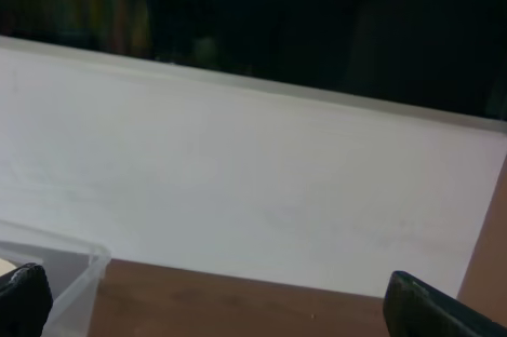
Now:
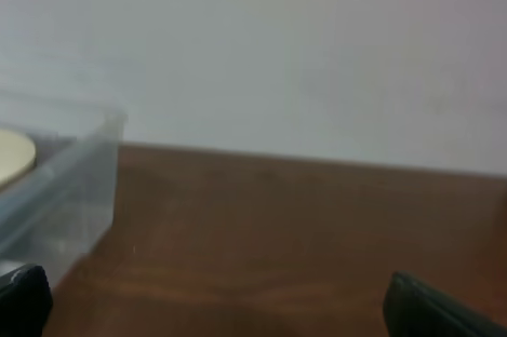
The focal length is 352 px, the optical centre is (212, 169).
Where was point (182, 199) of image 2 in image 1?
[151, 323]
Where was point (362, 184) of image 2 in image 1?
[318, 310]
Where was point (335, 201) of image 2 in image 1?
[292, 329]
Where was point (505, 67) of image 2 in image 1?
[433, 211]
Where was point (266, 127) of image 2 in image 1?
[233, 250]
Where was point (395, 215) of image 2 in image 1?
out of view
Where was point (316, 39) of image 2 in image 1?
[277, 179]
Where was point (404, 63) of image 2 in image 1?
[351, 203]
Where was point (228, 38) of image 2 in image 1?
[203, 174]
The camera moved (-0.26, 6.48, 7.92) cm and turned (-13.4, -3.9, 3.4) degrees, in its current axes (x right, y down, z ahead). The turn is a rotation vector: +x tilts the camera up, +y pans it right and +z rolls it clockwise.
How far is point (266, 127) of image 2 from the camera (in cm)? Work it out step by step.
In image 1: (233, 250)
Lens distortion: small
Without the rotation = (233, 250) rotated by (13.4, 3.9, -3.4) degrees = (259, 165)
Parallax in y = 165 − 127 = 38 px
Pixels from centre = 165 − 169 = -4 px
Depth = (focal length × move down − pixels from centre × move ahead) ÷ parallax = (352 × 6.48 − (-4) × 7.92) ÷ 38 = (2280.96 − (-31.68)) ÷ 38 = 2312.64 ÷ 38 = 60.9 cm
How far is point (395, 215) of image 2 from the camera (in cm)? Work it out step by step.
In image 1: out of view, so can't triangulate
Estimated depth ≈ 48.5 cm
